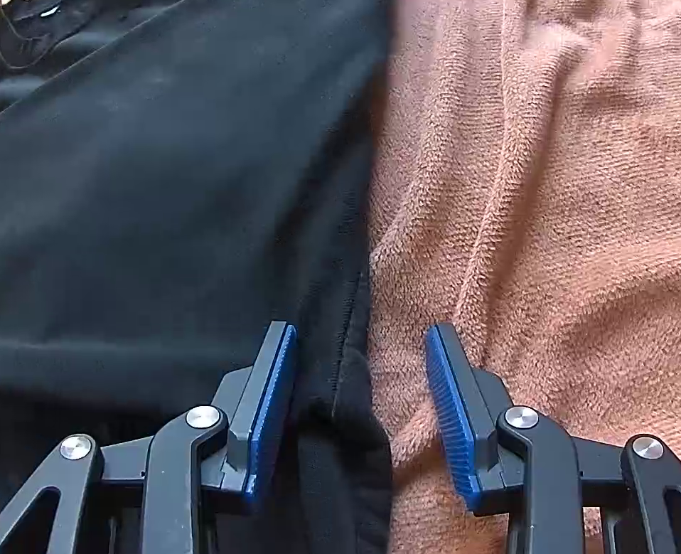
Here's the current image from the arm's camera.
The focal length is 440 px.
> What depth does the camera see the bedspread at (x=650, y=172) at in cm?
Looks like 12.3cm.
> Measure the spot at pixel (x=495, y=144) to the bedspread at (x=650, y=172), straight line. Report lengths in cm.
Looks like 5.6cm.
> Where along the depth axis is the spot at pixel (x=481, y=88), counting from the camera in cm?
15.0cm.
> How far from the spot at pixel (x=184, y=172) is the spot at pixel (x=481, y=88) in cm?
Approximately 11.4cm.
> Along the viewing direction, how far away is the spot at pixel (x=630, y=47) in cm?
That's 14.1cm.
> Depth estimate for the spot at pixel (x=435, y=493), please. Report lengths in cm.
Looks like 11.3cm.
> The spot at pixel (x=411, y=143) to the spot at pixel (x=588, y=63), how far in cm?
Just about 8.1cm.
